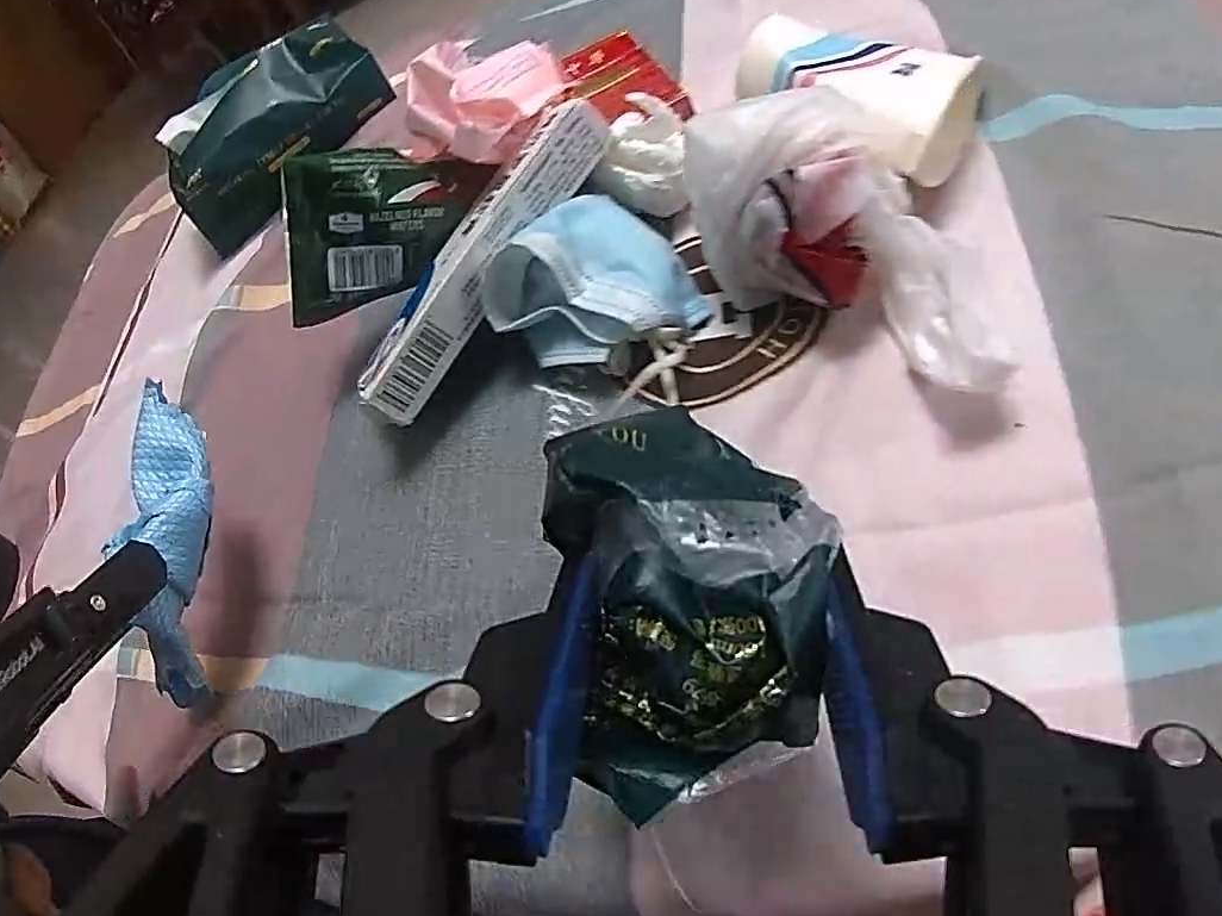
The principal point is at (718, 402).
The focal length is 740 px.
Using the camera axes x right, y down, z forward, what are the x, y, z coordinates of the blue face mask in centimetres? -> (-4.3, -3.4, 24.7)
